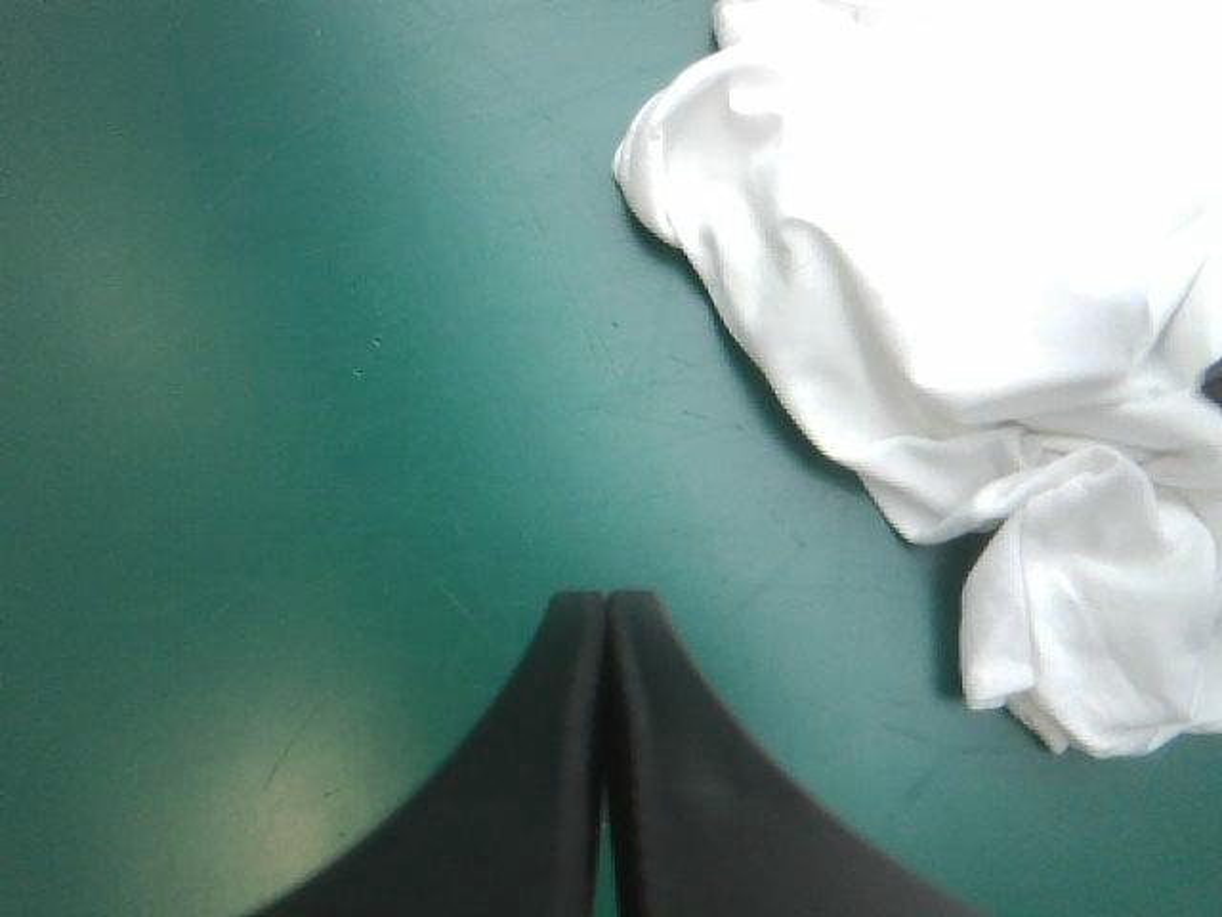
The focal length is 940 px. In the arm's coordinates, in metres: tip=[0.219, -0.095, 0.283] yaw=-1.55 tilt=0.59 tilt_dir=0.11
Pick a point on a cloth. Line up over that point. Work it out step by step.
Cloth: pixel (944, 214)
Where the gripper would land: (650, 635)
Gap right in the image: about 0.105 m
Gap up in the image: about 0.135 m
Image right, in the arm's axes = (cos(yaw), sin(yaw)) = (cos(-1.55), sin(-1.55)) = (0.021, -1.000)
Image up, in the arm's axes = (-sin(yaw), cos(yaw)) = (1.000, 0.021)
Move = gap right * image right + gap up * image up = 0.105 * (0.021, -1.000) + 0.135 * (1.000, 0.021) = (0.137, -0.102) m
New position = tip + move = (0.219, -0.095) + (0.137, -0.102) = (0.356, -0.197) m
Distance to move = sqrt(0.137^2 + (-0.102)^2) = 0.171 m
Already lined up (within 0.02 m)? 0.171 >= 0.02, so no
